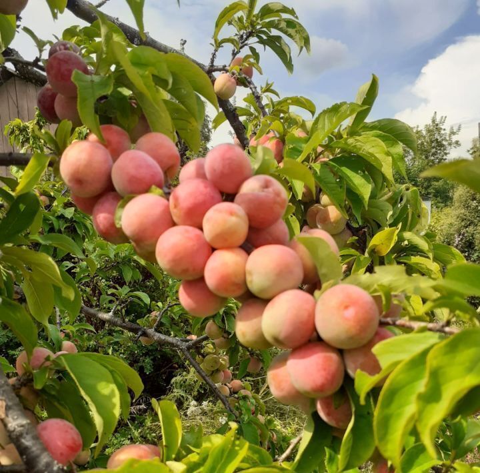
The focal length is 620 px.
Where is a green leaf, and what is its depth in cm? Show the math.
Location: (399, 405)
Opposite edges: (384, 456), (424, 349)
Apparent size = √((424 − 384)² + (456 − 349)²) = 114 px
True size ≈ 6.6 cm
Depth = focal length × true size / apparent size = 620 × 6.6 / 114 = 35.9 cm
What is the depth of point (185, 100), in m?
0.54
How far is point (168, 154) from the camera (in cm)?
46.9
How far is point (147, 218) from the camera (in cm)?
42.6
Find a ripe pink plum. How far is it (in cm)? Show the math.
Location: (346, 316)
Opposite edges: (329, 289), (364, 344)
Apparent size = √((364 − 329)² + (344 − 289)²) = 65 px
True size ≈ 4.1 cm
Depth = focal length × true size / apparent size = 620 × 4.1 / 65 = 39.1 cm
